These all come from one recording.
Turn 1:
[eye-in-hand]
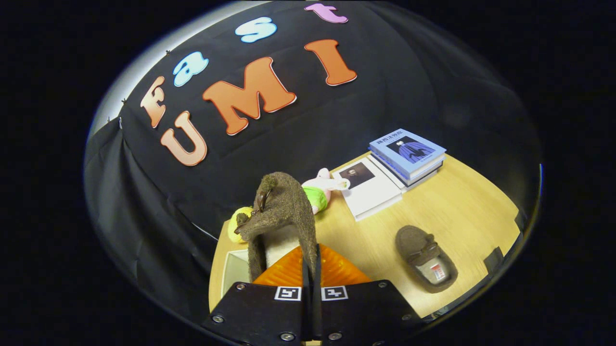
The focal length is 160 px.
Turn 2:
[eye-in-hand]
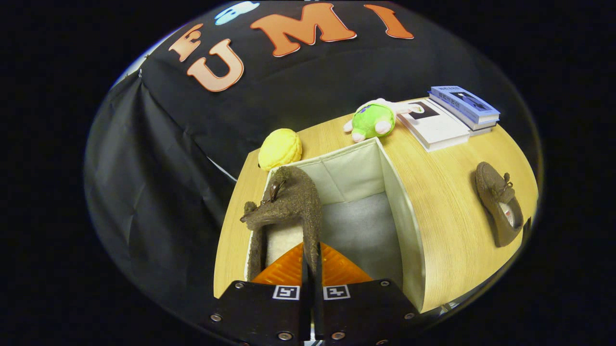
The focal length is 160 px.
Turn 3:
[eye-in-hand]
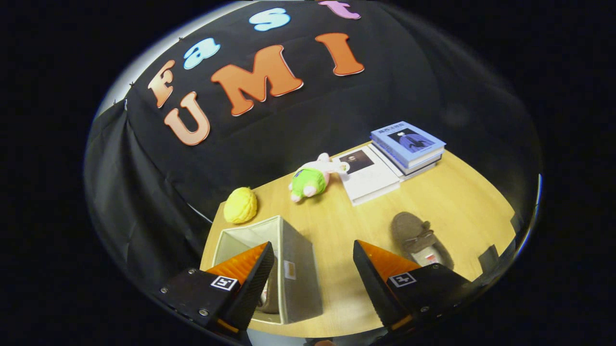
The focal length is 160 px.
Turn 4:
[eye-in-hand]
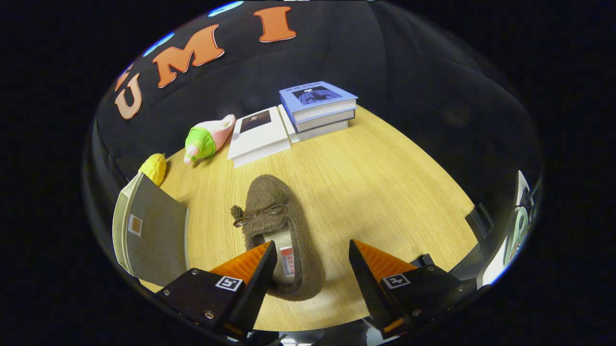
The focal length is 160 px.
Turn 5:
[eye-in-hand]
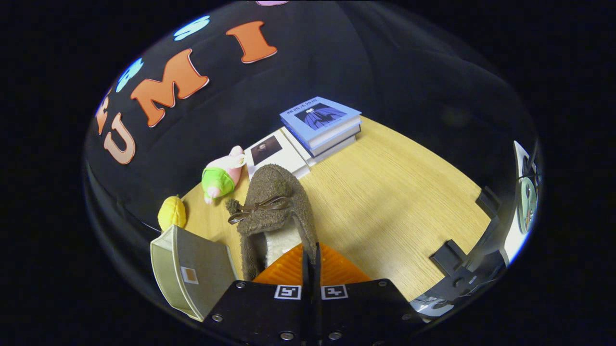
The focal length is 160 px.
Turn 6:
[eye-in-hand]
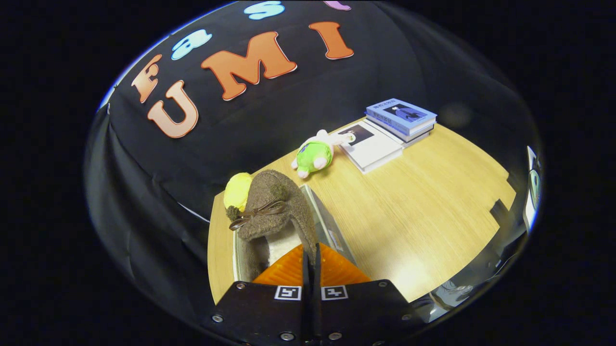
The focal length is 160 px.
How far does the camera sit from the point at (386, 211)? approx. 0.363m
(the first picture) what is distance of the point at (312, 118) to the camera approx. 0.654m
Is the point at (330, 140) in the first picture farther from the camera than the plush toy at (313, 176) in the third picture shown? yes
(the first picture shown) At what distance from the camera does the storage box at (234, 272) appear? approx. 0.295m
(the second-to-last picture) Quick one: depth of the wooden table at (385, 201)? approx. 0.295m
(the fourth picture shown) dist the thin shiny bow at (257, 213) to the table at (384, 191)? approx. 0.210m
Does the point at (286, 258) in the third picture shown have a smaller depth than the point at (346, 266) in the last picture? no
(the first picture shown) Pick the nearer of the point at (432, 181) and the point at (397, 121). the point at (432, 181)
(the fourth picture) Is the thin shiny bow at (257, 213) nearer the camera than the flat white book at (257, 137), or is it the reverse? the thin shiny bow
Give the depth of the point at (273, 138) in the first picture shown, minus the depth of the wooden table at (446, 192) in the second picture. 0.433m
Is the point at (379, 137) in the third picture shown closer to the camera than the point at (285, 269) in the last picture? no
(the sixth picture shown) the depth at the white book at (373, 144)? approx. 0.501m
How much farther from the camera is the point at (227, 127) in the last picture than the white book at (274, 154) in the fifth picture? 0.167m
